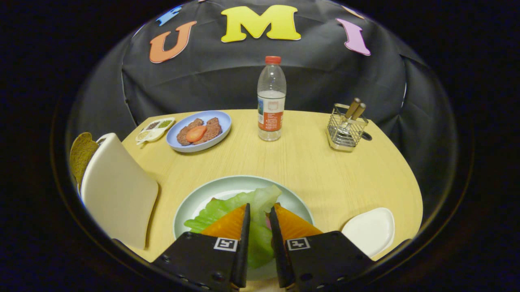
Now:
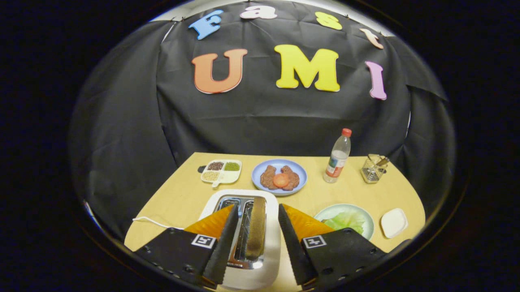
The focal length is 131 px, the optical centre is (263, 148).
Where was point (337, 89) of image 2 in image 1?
[297, 38]
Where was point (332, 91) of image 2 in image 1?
[291, 40]
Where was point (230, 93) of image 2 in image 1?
[178, 57]
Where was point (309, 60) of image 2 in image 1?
[260, 14]
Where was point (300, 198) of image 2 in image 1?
[210, 158]
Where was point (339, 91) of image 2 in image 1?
[300, 39]
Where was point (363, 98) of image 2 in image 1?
[335, 48]
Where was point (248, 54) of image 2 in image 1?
[196, 23]
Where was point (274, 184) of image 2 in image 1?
[186, 138]
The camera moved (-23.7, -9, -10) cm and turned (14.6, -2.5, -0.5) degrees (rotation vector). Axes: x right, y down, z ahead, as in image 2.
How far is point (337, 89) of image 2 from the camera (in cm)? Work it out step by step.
Same point in image 1: (297, 38)
Lens distortion: too large to triangulate
Depth by eye ≈ 57.0 cm
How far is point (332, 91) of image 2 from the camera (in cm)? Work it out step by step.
Same point in image 1: (291, 40)
Lens distortion: too large to triangulate
Depth by eye ≈ 58.2 cm
